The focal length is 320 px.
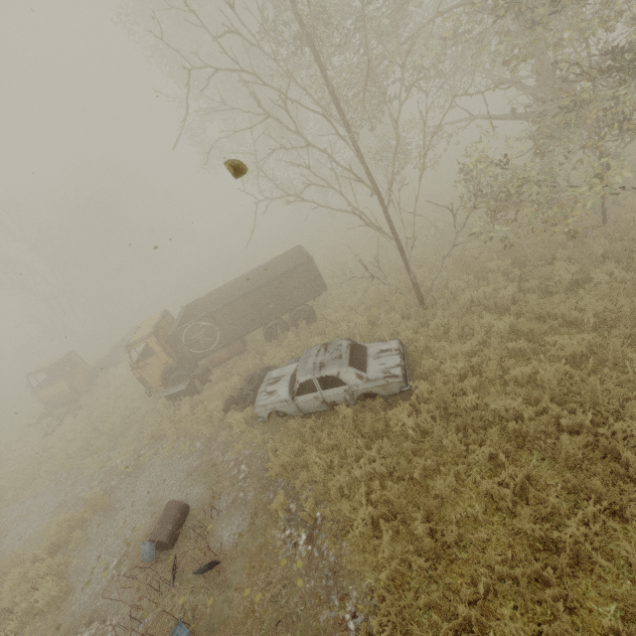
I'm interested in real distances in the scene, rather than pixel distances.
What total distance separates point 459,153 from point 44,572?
31.5m

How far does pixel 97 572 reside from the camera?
7469 millimetres

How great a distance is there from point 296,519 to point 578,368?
21.2 feet

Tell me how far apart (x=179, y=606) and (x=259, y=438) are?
3.49 meters

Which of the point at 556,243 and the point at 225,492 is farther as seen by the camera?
the point at 556,243

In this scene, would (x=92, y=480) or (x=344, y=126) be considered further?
(x=92, y=480)

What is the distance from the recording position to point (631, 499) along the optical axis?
4336 millimetres

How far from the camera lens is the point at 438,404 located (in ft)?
22.5

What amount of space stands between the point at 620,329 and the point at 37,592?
13.9 metres

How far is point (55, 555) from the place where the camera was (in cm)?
858

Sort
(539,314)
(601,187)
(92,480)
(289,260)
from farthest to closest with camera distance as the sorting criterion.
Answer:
(289,260)
(92,480)
(539,314)
(601,187)

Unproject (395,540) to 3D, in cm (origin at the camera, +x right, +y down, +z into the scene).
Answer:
(129, 373, 534)

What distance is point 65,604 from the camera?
7.14 metres

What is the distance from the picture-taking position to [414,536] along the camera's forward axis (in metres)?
5.26

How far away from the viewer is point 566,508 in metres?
4.57

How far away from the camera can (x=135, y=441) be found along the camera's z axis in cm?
1159

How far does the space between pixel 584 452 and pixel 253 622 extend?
599 cm

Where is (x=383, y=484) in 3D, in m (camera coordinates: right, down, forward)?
(1.27, 3.26, 6.22)

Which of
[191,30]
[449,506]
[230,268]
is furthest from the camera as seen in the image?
[230,268]

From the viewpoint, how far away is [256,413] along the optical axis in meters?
8.84

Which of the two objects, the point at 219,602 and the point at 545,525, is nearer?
the point at 545,525
